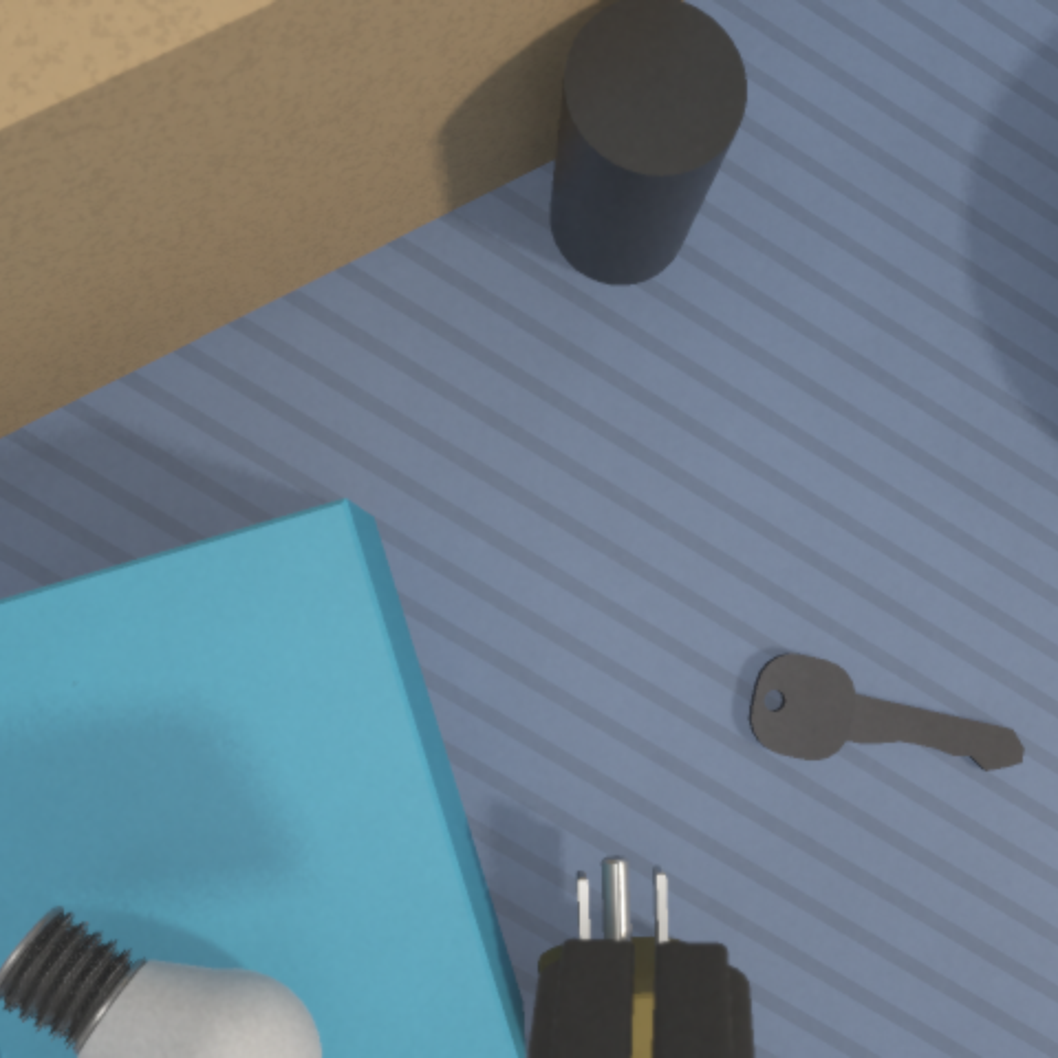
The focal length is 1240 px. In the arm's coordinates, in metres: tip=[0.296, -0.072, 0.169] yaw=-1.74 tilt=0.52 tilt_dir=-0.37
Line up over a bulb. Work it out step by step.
Bulb: at (146, 1001)
Going straight down, the gripper lands at: (589, 853)
Offset right in the picture ≈ -0.060 m
Offset up in the picture ≈ -0.007 m
Picture right, in the arm's axes = (cos(yaw), sin(yaw)) = (cos(-1.74), sin(-1.74)) = (-0.168, -0.986)
Picture up, in the arm's axes = (-sin(yaw), cos(yaw)) = (0.986, -0.168)
Move = offset right × picture right + offset up × picture up = -0.060 × (-0.168, -0.986) + (-0.007) × (0.986, -0.168) = (0.003, 0.060) m
New position = tip + move = (0.296, -0.072) + (0.003, 0.060) = (0.299, -0.012) m
Length of the move = √(0.003² + 0.060²) = 0.060 m
Lined up before moving (within 0.02 m)? 0.060 ≥ 0.02, so no
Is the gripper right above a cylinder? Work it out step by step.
Cylinder: at (642, 135)
Going straight down, the gripper lands at: (589, 853)
Offset right in the picture ≈ -0.001 m
Offset up in the picture ≈ 0.110 m
Picture right, in the arm's axes = (cos(yaw), sin(yaw)) = (cos(-1.74), sin(-1.74)) = (-0.168, -0.986)
Picture up, in the arm's axes = (-sin(yaw), cos(yaw)) = (0.986, -0.168)
Move = offset right × picture right + offset up × picture up = -0.001 × (-0.168, -0.986) + 0.110 × (0.986, -0.168) = (0.109, -0.017) m
New position = tip + move = (0.296, -0.072) + (0.109, -0.017) = (0.405, -0.089) m
Length of the move = √(0.109² + (-0.017)²) = 0.110 m
Lined up (within 0.02 m)? 0.110 ≥ 0.02, so no
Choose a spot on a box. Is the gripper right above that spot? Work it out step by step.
Box: at (214, 785)
Going straight down, the gripper lands at: (589, 853)
Offset right in the picture ≈ -0.057 m
Offset up in the picture ≈ 0.018 m
Picture right, in the arm's axes = (cos(yaw), sin(yaw)) = (cos(-1.74), sin(-1.74)) = (-0.168, -0.986)
Picture up, in the arm's axes = (-sin(yaw), cos(yaw)) = (0.986, -0.168)
Move = offset right × picture right + offset up × picture up = -0.057 × (-0.168, -0.986) + 0.018 × (0.986, -0.168) = (0.027, 0.053) m
New position = tip + move = (0.296, -0.072) + (0.027, 0.053) = (0.323, -0.019) m
Length of the move = √(0.027² + 0.053²) = 0.059 m
Lined up (within 0.02 m)? 0.059 ≥ 0.02, so no
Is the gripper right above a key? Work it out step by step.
Key: at (851, 717)
Going straight down, the gripper lands at: (589, 853)
Offset right in the picture ≈ 0.048 m
Offset up in the picture ≈ 0.026 m
Picture right, in the arm's axes = (cos(yaw), sin(yaw)) = (cos(-1.74), sin(-1.74)) = (-0.168, -0.986)
Picture up, in the arm's axes = (-sin(yaw), cos(yaw)) = (0.986, -0.168)
Move = offset right × picture right + offset up × picture up = 0.048 × (-0.168, -0.986) + 0.026 × (0.986, -0.168) = (0.018, -0.052) m
New position = tip + move = (0.296, -0.072) + (0.018, -0.052) = (0.314, -0.124) m
Length of the move = √(0.018² + (-0.052)²) = 0.055 m
Lined up (within 0.02 m)? 0.055 ≥ 0.02, so no
